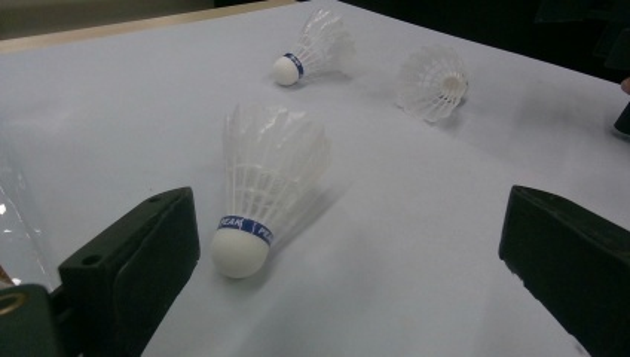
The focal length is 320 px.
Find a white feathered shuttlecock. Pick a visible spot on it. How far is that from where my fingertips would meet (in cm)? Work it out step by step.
Where the fingertips would meet: pixel (342, 200), depth ≈ 11.4 cm
White feathered shuttlecock: pixel (422, 95), depth ≈ 31.8 cm
Forward = object depth - fingertip depth = 31.8 - 11.4 = 20.4 cm
Right of the fingertips ≈ 9.6 cm
Down from the fingertips ≈ -8.9 cm
Total distance = sqrt(forward^2 + right^2 + down^2) = sqrt(20.4^2 + 9.6^2 + (-8.9)^2) = 24.2 cm
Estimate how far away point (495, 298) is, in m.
0.161
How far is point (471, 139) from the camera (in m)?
0.273
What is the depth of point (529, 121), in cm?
30.9
